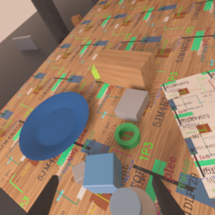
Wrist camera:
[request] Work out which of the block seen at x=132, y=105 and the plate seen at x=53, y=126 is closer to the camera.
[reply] block
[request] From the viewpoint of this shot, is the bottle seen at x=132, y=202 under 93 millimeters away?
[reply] No.
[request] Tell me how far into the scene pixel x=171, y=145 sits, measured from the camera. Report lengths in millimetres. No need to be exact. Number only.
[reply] 296
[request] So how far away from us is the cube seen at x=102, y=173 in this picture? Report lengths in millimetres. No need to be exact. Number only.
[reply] 250
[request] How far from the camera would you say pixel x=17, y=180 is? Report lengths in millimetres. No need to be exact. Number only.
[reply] 355
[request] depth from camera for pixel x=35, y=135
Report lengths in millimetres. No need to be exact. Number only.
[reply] 418
